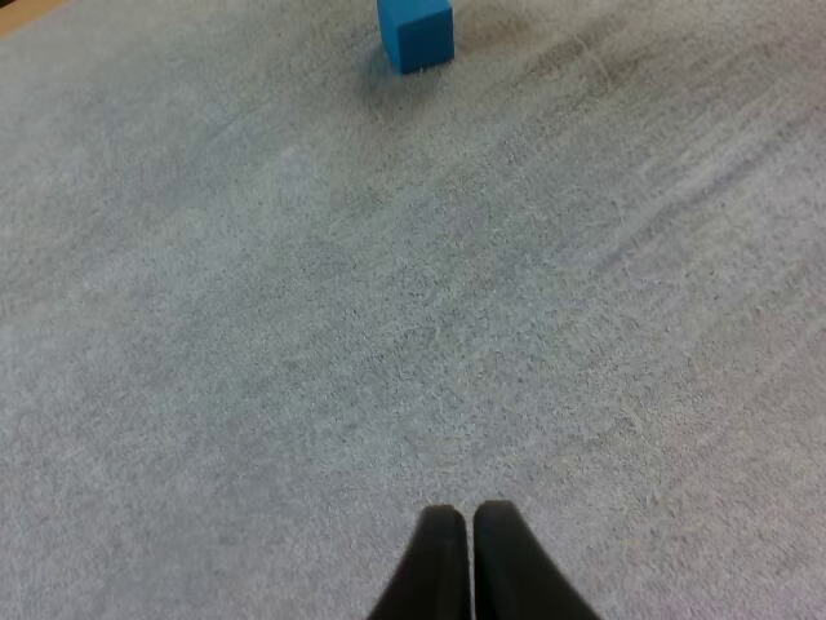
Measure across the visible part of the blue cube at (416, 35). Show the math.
Real size ~ 4.9 cm
Edges: (381, 37), (453, 34)
Apparent size = sqrt((453 - 381)**2 + (37 - 34)**2) = 72 px
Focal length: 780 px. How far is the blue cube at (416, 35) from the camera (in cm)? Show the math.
Distance from the camera = focal length * real size / apparent size = 780 * 4.9 / 72 = 53.1 cm
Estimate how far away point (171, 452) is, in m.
0.396
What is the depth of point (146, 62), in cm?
55.1
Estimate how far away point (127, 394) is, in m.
0.415
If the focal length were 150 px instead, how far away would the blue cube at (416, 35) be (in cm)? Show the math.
Distance from the camera = focal length * real size / apparent size = 150 * 4.9 / 72 = 10.2 cm
